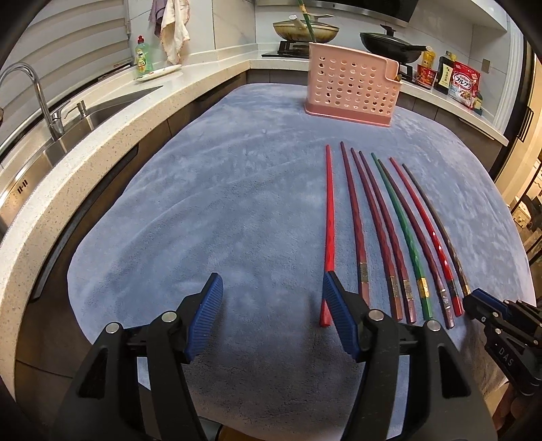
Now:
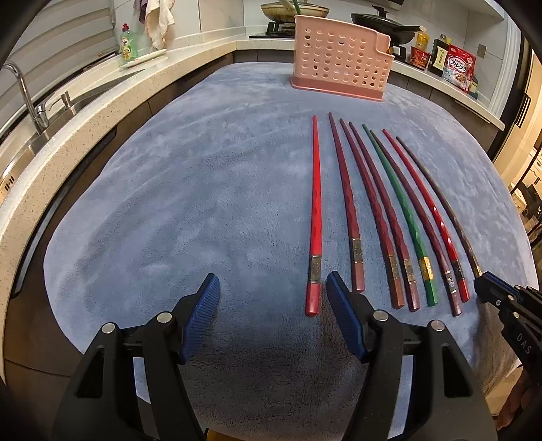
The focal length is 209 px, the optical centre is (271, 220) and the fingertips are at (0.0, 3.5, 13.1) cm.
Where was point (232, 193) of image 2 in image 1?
[257, 220]
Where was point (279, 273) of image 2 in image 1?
[299, 291]
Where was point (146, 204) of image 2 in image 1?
[176, 226]
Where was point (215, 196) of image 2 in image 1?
[241, 222]
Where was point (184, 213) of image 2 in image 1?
[213, 237]
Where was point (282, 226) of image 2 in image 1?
[300, 251]
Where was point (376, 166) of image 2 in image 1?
[382, 195]
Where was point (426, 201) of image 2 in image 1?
[427, 227]
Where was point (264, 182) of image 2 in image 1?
[285, 211]
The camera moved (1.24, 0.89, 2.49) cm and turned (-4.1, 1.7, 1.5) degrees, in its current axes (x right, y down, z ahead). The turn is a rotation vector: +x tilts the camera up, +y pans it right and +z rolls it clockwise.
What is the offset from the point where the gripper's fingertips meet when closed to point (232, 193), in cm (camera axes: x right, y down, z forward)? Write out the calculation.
In image 1: (257, 220)
Lens distortion: small
Corrected for the turn = (257, 220) rotated by (4.1, -1.7, -1.5) degrees = (251, 205)
Disparity in x = 251 - 232 = 19 px
Pixels from centre = 251 - 271 = -20 px
Depth = (focal length * move right - pixels from centre * move ahead) / disparity = (209 * 1.24 - (-20) * 2.49) / 19 = (259.16 - (-49.8)) / 19 = 308.96 / 19 = 16.3 cm
Right of the camera = (x - centre x) * depth / focal length = (232 - 271) * 16.3 / 209 = -3.0 cm
Down from the camera = (y - centre y) * depth / focal length = (193 - 220) * 16.3 / 209 = -2.1 cm
Offset = (right, down, depth) - fingertips = (-3.0, -2.1, 16.3) - (0.0, 3.5, 13.1) = (-3.0, -5.6, 3.2) cm
Would closing now pinch that exact spot? no
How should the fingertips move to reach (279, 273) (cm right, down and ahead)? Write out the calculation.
In image 1: (299, 291)
Lens distortion: small
Corrected for the turn = (299, 291) rotated by (4.1, -1.7, -1.5) degrees = (294, 274)
Disparity in x = 294 - 279 = 15 px
Pixels from centre = 294 - 271 = 23 px
Depth = (focal length * move right - pixels from centre * move ahead) / disparity = (209 * 1.24 - 23 * 2.49) / 15 = (259.16 - 57.27) / 15 = 201.89 / 15 = 13.5 cm
Right of the camera = (x - centre x) * depth / focal length = (279 - 271) * 13.5 / 209 = 0.5 cm
Down from the camera = (y - centre y) * depth / focal length = (273 - 220) * 13.5 / 209 = 3.4 cm
Offset = (right, down, depth) - fingertips = (0.5, 3.4, 13.5) - (0.0, 3.5, 13.1) = (0.5, -0.1, 0.4) cm
Would closing now pinch that exact spot? yes
